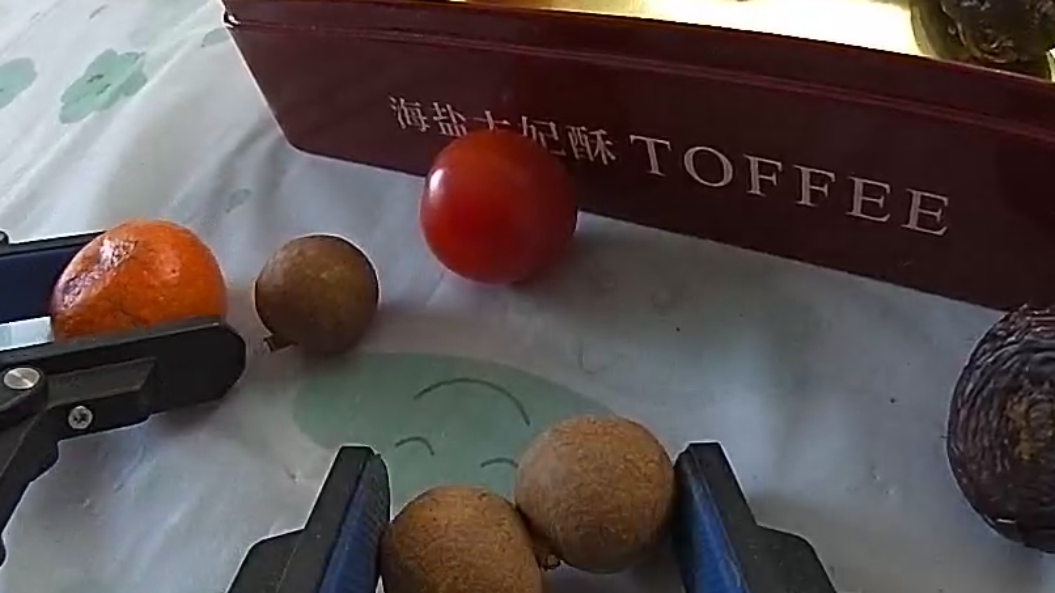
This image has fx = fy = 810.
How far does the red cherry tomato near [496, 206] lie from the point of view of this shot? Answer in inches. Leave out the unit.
6.0
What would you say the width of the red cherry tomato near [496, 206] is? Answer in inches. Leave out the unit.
1.2
